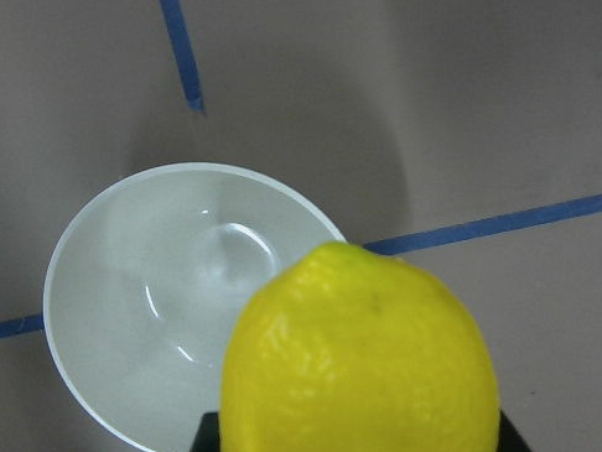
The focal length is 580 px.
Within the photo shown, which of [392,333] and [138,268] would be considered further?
[138,268]

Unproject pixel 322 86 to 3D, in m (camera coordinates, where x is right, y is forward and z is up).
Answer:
(0.011, 0.303, 0.074)

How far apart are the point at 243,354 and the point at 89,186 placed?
0.703 feet

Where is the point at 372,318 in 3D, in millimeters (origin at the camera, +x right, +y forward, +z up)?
(17, 136, -22)

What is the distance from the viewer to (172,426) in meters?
0.297

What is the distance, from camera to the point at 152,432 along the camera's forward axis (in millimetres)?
291

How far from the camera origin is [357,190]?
12.46 inches

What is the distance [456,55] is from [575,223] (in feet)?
0.374

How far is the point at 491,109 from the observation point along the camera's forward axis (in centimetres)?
30.2

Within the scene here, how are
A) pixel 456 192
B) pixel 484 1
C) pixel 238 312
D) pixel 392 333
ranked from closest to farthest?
pixel 392 333
pixel 484 1
pixel 456 192
pixel 238 312

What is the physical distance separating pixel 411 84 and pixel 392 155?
3.8 centimetres

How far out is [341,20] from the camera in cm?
29.4

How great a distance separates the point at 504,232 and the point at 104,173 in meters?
0.225

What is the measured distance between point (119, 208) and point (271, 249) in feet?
0.291

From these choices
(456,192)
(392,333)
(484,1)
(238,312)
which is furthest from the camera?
(238,312)

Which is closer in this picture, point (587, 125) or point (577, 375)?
point (587, 125)

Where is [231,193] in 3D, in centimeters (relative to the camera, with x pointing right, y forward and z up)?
(-3.7, 30.6, 1.7)

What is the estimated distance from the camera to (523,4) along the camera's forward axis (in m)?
0.288

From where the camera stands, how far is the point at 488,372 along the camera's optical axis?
0.142 m

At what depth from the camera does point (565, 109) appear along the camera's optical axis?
30.0 cm

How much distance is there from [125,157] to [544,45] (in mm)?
229

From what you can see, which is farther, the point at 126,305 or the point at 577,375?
the point at 577,375

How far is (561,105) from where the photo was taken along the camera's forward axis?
0.984 feet
